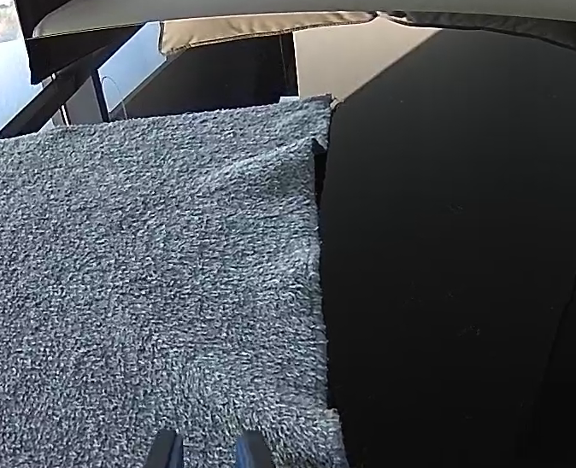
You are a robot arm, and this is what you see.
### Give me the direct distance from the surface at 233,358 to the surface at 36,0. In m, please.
About 0.915 metres.

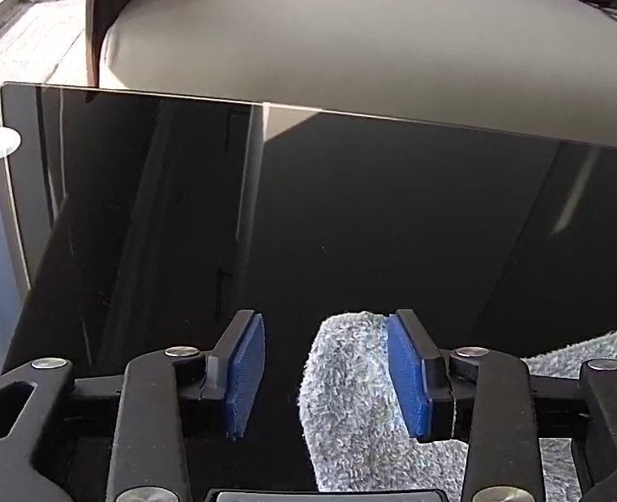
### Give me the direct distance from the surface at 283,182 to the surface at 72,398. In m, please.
About 0.258 metres.

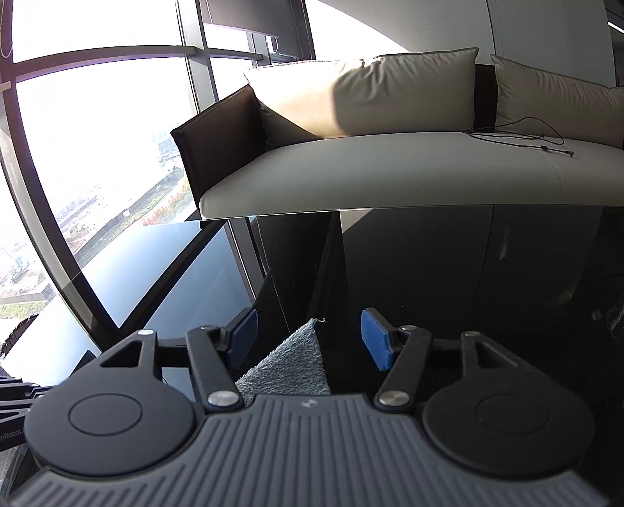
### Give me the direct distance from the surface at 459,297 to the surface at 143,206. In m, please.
About 1.842 metres.

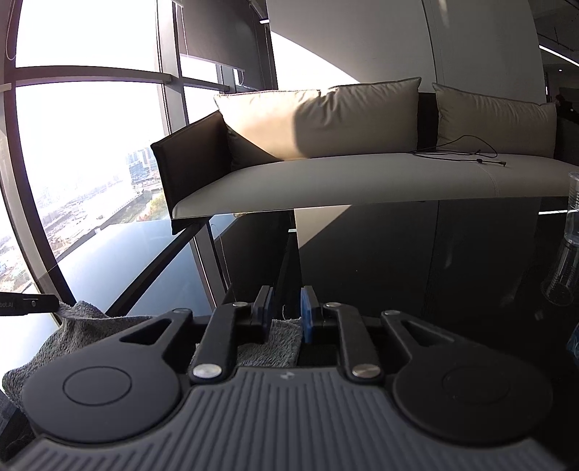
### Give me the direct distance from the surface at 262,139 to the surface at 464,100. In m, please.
About 1.177 metres.

